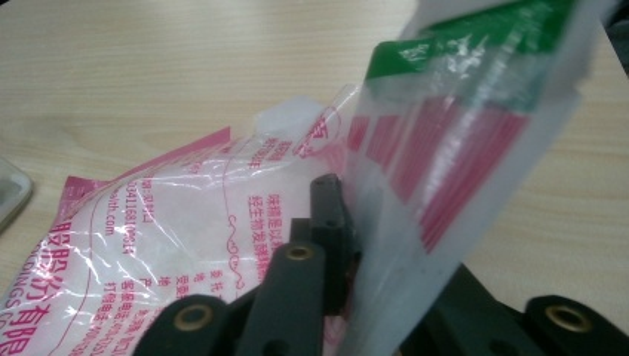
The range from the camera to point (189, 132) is 218 mm.
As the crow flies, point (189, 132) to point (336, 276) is 178 mm.
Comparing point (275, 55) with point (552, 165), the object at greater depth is point (275, 55).
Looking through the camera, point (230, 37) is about 297 mm away.
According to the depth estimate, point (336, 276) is 73 mm from the camera.
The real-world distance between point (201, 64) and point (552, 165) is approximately 260 mm.
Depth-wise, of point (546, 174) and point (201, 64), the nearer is point (546, 174).
